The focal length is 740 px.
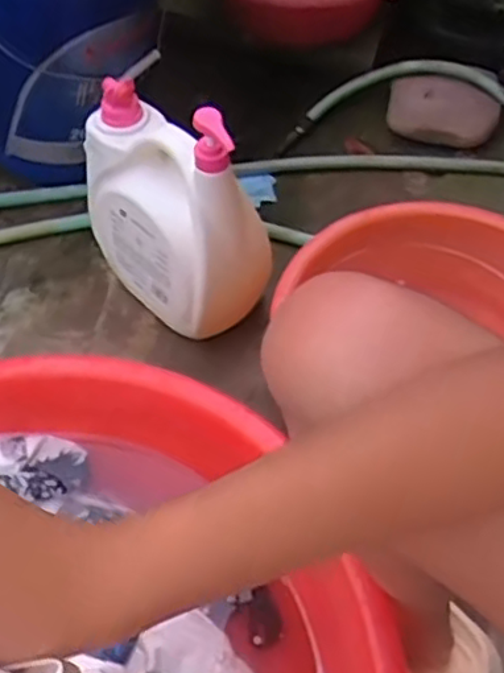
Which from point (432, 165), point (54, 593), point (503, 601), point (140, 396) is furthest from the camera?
point (432, 165)

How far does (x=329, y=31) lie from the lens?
1.16 meters

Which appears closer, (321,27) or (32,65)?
(32,65)

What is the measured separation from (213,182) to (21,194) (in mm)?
426

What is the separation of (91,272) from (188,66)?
43.2 cm

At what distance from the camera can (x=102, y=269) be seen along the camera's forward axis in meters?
1.01

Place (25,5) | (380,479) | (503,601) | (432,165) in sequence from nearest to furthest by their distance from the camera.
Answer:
(380,479) < (503,601) < (25,5) < (432,165)

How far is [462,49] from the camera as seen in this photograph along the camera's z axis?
1.12 metres

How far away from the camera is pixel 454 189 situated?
107.7 centimetres

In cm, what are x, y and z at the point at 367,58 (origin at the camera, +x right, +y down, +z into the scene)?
(18.7, -44.9, 117.3)

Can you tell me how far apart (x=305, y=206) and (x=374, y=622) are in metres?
0.69

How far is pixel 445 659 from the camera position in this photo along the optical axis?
0.67 metres

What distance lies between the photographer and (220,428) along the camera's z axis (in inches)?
26.24

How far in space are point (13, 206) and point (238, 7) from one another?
482 mm

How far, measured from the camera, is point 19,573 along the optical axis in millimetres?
217

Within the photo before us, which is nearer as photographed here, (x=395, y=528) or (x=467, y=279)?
(x=395, y=528)

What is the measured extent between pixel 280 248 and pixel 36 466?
1.528 feet

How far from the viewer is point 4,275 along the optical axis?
102.0 cm

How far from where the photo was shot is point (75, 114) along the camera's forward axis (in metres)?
0.98

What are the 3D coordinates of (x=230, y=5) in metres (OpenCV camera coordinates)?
(-0.036, -0.543, 1.195)

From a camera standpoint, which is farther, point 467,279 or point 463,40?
point 463,40

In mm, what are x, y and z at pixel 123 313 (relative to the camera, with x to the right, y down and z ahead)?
(-169, -31, 977)

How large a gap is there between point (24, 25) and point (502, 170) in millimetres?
679
